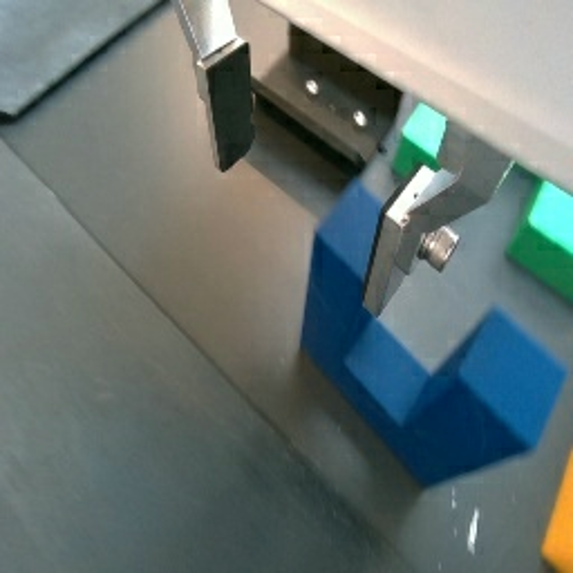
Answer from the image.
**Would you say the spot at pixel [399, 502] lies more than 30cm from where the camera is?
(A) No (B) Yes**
(A) No

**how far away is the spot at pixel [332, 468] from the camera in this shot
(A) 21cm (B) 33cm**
(A) 21cm

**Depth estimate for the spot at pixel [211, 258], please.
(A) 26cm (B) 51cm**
(A) 26cm

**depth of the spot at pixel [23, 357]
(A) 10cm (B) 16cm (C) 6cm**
(B) 16cm

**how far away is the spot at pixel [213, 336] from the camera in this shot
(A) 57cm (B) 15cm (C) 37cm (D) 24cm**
(D) 24cm

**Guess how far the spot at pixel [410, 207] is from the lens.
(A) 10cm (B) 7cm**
(A) 10cm

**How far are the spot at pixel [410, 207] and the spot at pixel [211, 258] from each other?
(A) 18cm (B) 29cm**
(A) 18cm

